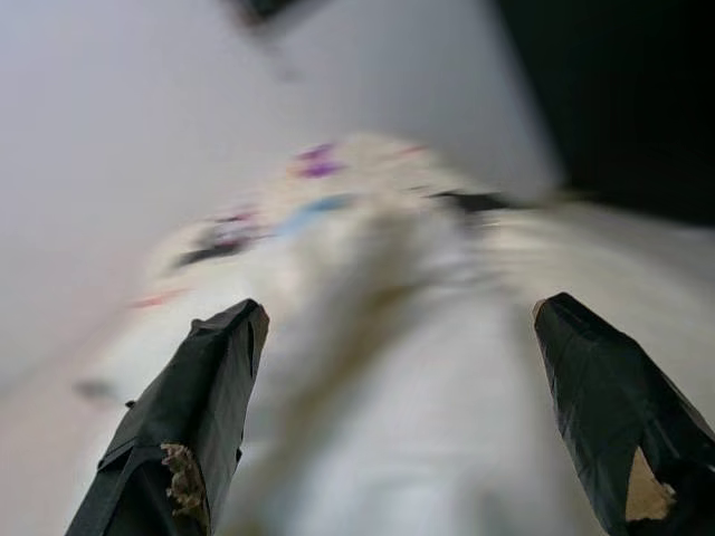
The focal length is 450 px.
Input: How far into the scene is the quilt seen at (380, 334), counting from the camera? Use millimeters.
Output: ~236mm
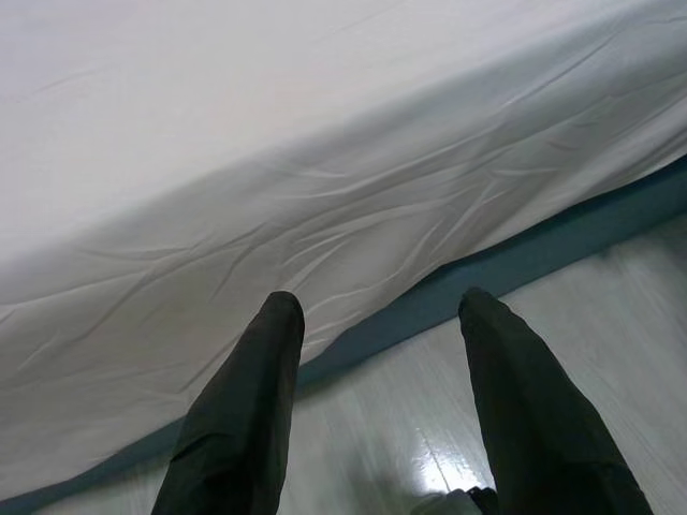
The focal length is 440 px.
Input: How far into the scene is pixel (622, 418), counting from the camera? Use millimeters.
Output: ~546mm
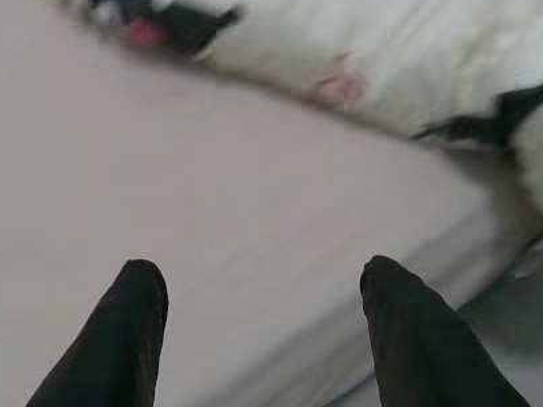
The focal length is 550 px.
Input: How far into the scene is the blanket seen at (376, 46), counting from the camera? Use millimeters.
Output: ~488mm
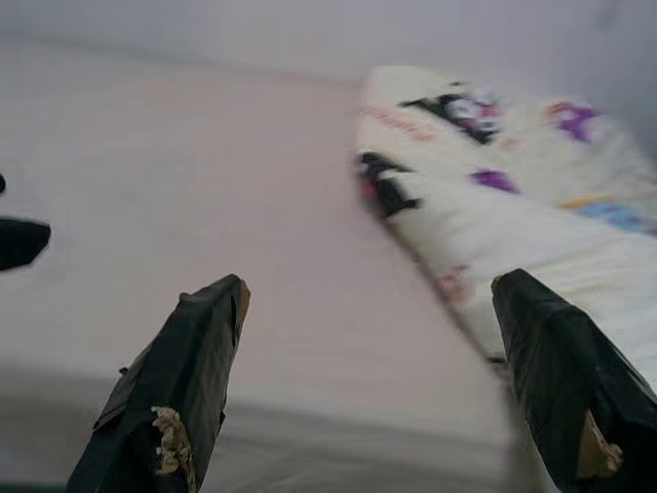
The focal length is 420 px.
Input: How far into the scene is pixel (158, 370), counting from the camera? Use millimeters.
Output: ~67mm
